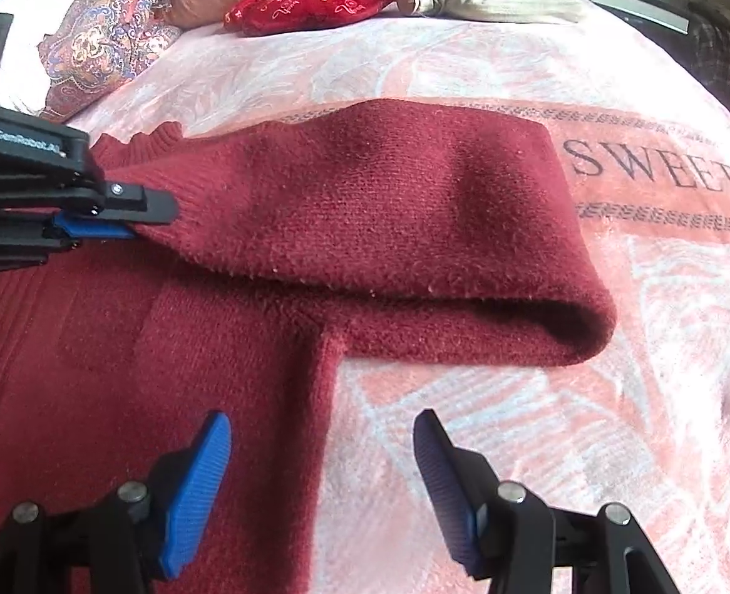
Does the spot at pixel (x=497, y=93) lie farther from the camera than the spot at pixel (x=436, y=118)? Yes or no?

yes

Estimate the real-world distance between the spot at pixel (x=475, y=583) and the spot at pixel (x=98, y=489). Use a full sentence.

The straight-line distance between the spot at pixel (x=475, y=583) and the spot at pixel (x=98, y=489) is 17.1 centimetres.

Give the depth of the spot at pixel (x=475, y=583) relative to the camera. Use a full sentence.

The range from the camera to the spot at pixel (x=475, y=583) is 10.8 centimetres.

depth from camera for the spot at pixel (x=67, y=114)
Use a full sentence.

The z-distance from the camera to the spot at pixel (x=67, y=114) is 44.1 centimetres.

Would you say the spot at pixel (x=98, y=489) sits under 30 centimetres away from the camera? Yes or no?

yes

Please estimate how far the spot at pixel (x=464, y=151) lies from the spot at pixel (x=497, y=93). Use a full sentence.

The 3D distance between the spot at pixel (x=464, y=151) and the spot at pixel (x=497, y=93) comes to 15.4 centimetres.

Tell me the distance between the camera and the spot at pixel (x=513, y=307). Use a full sentence.

Measured from the camera, the spot at pixel (x=513, y=307) is 15.8 centimetres away.

How far into the scene is the spot at pixel (x=464, y=151), counting from the camera? Use a full sentence.

From where the picture was taken, the spot at pixel (x=464, y=151) is about 18.0 centimetres away.

